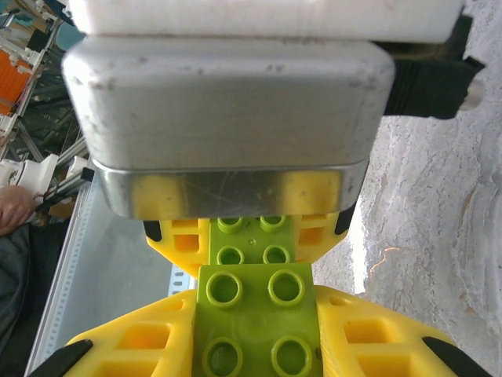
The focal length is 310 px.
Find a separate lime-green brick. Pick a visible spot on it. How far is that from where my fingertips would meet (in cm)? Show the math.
Where the fingertips would meet: at (255, 305), depth ≈ 9.3 cm
Separate lime-green brick: at (256, 327), depth ≈ 7.6 cm
Forward = object depth - fingertip depth = 7.6 - 9.3 = -1.7 cm
Right of the fingertips ≈ 0.0 cm
Down from the fingertips ≈ -0.1 cm
Straight-line distance = sqrt(forward^2 + right^2 + down^2) = sqrt((-1.7)^2 + 0.0^2 + (-0.1)^2) = 1.7 cm
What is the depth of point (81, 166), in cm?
79.4
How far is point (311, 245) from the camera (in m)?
0.129
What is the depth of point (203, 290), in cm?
8.2
